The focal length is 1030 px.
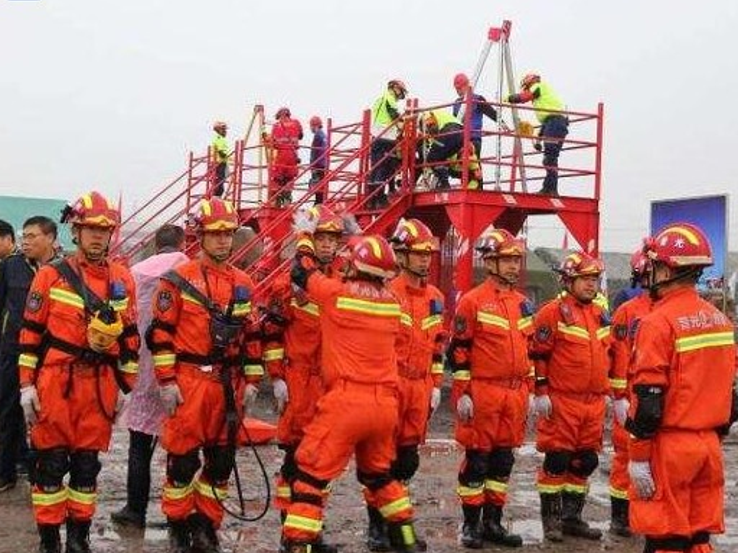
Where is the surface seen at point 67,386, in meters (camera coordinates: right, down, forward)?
(-1.76, 0.64, 5.93)

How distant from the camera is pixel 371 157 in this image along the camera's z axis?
1553 cm

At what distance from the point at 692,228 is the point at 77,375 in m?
3.55

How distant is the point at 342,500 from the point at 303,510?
2751mm

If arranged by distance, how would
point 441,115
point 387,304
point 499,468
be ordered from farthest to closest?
point 441,115 → point 499,468 → point 387,304

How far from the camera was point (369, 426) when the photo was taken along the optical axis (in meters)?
6.06

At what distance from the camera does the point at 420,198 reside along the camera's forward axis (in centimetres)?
1463

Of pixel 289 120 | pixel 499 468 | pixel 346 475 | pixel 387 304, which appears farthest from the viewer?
pixel 289 120

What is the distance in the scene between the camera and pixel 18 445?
8.25m

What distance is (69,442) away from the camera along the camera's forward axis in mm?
5983

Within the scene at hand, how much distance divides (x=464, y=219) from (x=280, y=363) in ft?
23.9

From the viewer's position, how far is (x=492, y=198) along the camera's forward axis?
549 inches

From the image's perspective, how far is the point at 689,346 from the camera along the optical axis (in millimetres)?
5103

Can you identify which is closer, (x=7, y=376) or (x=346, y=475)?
(x=7, y=376)

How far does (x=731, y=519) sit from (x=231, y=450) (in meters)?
4.63

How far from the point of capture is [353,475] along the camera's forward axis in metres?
9.88

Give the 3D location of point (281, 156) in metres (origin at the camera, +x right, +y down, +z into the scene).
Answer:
(-1.58, -2.17, 18.54)

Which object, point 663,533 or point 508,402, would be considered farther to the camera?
point 508,402

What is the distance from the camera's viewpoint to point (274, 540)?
718cm

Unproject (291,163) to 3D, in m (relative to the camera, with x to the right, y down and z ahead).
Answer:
(-1.40, -2.05, 18.58)

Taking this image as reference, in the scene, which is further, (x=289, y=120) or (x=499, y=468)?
(x=289, y=120)

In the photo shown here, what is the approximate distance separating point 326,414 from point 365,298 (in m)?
0.74

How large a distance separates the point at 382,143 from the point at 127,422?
28.8 feet
